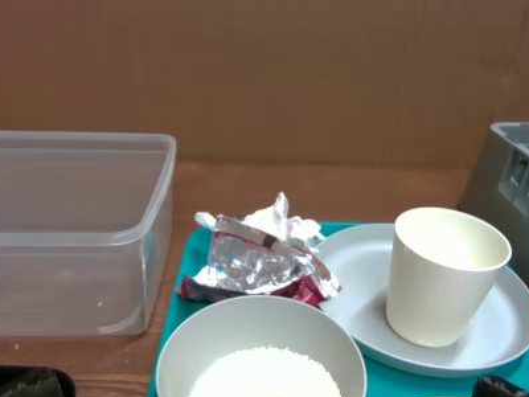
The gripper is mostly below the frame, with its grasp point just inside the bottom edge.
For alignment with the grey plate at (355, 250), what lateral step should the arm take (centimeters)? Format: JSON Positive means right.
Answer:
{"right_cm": 8.7}
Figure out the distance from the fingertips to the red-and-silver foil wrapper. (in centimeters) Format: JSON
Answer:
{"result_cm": 24.8}
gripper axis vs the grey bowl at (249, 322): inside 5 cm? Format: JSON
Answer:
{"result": false}
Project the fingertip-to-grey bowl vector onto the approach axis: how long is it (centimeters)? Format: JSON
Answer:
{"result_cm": 17.5}
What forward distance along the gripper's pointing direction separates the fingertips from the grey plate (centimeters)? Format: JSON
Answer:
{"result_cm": 30.5}
